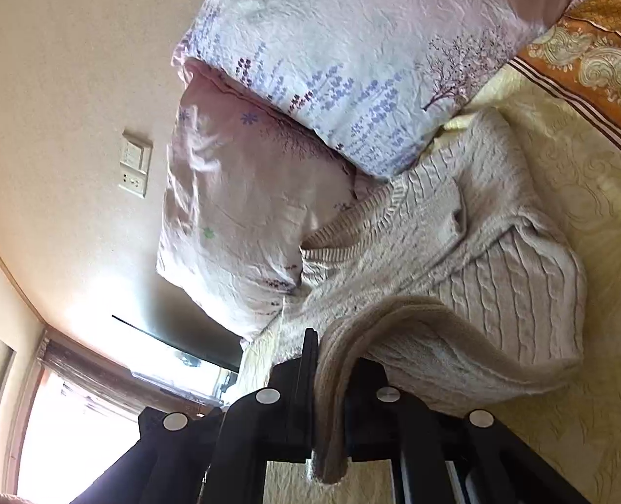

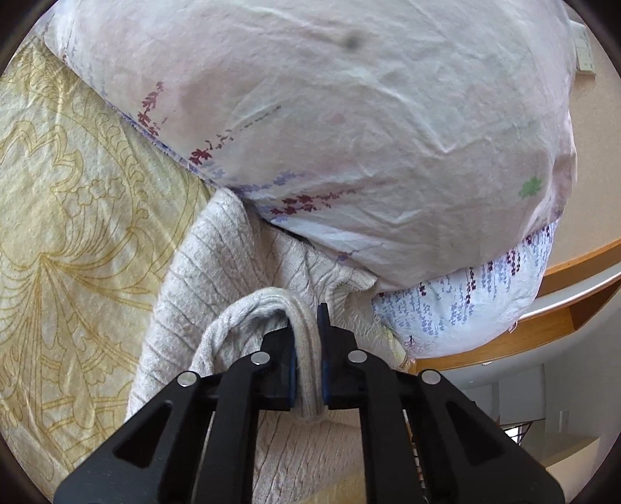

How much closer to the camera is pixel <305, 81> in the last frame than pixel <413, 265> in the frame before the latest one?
19.2 cm
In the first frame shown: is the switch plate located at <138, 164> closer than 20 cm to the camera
no
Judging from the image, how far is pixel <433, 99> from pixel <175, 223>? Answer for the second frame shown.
14.9 cm
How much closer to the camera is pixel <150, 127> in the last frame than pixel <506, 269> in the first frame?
7.2 cm
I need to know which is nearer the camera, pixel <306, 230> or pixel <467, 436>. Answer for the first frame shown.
pixel <467, 436>
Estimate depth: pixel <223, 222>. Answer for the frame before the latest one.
49.1 cm
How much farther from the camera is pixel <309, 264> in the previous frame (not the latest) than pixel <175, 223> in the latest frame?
38.0 cm
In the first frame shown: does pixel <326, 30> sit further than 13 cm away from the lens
yes
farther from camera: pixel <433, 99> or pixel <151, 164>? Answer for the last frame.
pixel <151, 164>
